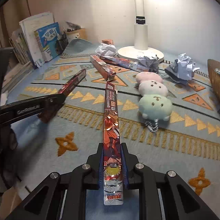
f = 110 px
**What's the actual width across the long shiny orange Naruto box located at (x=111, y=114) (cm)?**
1.9

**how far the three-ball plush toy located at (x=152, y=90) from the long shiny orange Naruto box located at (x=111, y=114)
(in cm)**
7.3

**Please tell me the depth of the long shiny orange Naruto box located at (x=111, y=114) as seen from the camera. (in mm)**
139

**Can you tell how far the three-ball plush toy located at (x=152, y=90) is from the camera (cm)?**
14.6

